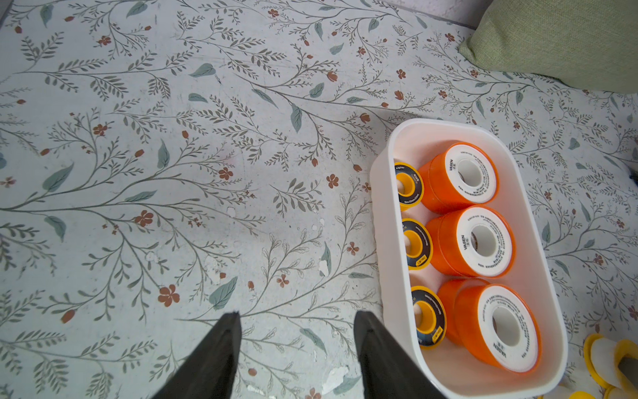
Question: Camera-to-pixel (469,375) range? Tell me briefly.
Answer: It's 0.207 m away.

Question: Calculate the distance from pixel (429,385) to the storage box near (379,213). Tell me briefly.
Answer: Looks like 0.202 m.

Question: Camera distance of pixel (475,194)? Tell me briefly.
Answer: Somewhere near 0.250 m.

